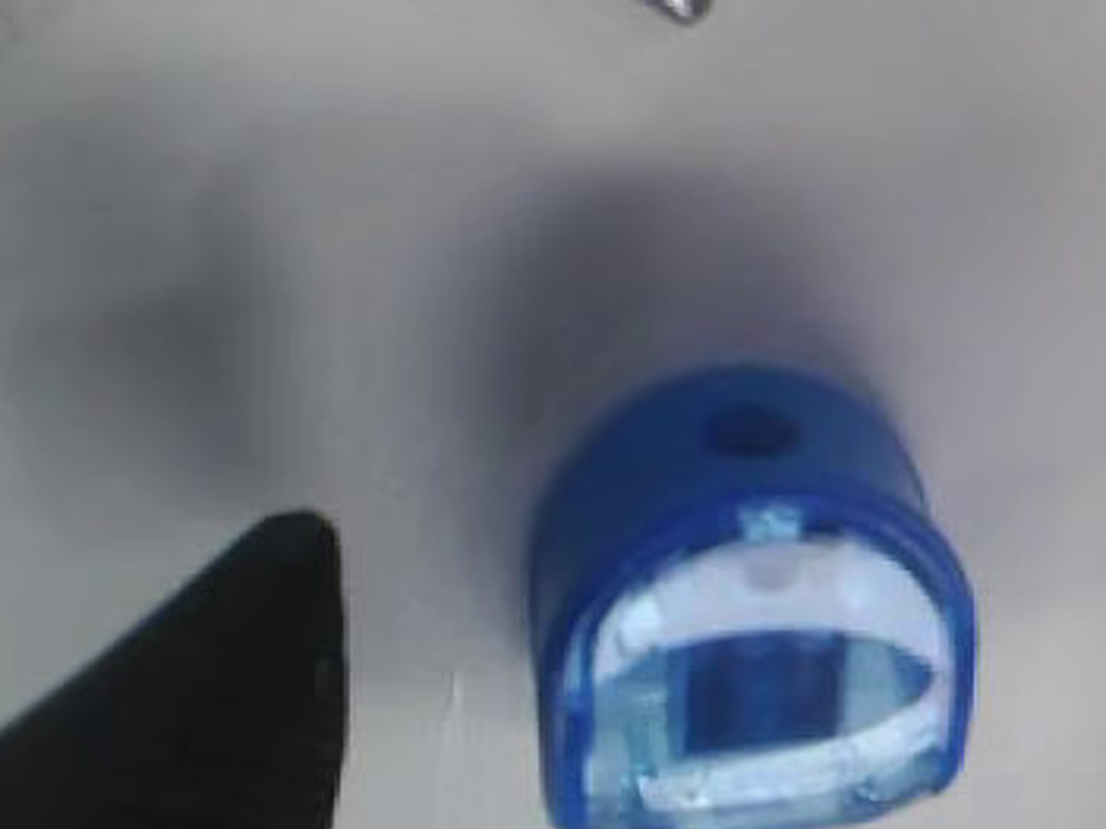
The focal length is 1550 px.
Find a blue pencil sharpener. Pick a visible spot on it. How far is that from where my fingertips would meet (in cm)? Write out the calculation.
Where the fingertips would meet: at (751, 623), depth ≈ 12.0 cm
Blue pencil sharpener: at (751, 597), depth ≈ 11.7 cm
Forward = object depth - fingertip depth = 11.7 - 12.0 = -0.3 cm
Right of the fingertips ≈ 0.0 cm
Down from the fingertips ≈ -0.3 cm
Straight-line distance = √(forward² + right² + down²) = √((-0.3)² + 0.0² + (-0.3)²) = 0.4 cm
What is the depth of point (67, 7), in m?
0.106
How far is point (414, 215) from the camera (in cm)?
11.8
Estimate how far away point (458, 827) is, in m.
0.146
